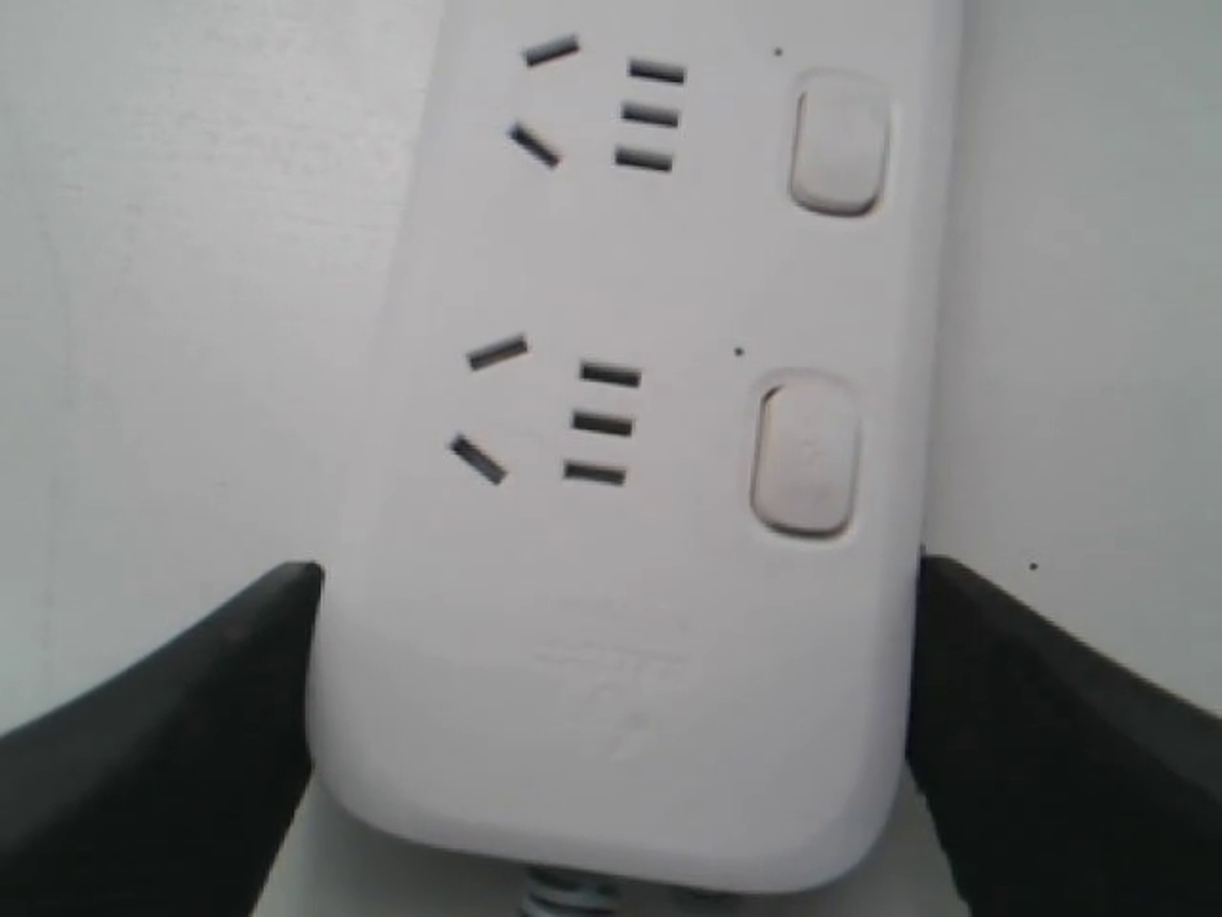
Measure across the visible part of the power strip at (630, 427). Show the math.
Actual size: about 6.4 cm
Edges: (368, 407), (922, 451)
Size in the image = sqrt((922 - 368)^2 + (451 - 407)^2) = 556 px
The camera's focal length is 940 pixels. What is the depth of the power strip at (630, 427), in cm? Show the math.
Depth = focal length * actual size / size in the image = 940 * 6.4 / 556 = 10.8 cm
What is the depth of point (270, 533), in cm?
13.6
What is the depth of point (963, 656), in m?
0.10
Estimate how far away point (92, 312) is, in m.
0.14
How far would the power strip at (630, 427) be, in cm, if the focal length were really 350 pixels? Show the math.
Depth = focal length * actual size / size in the image = 350 * 6.4 / 556 = 4.0 cm
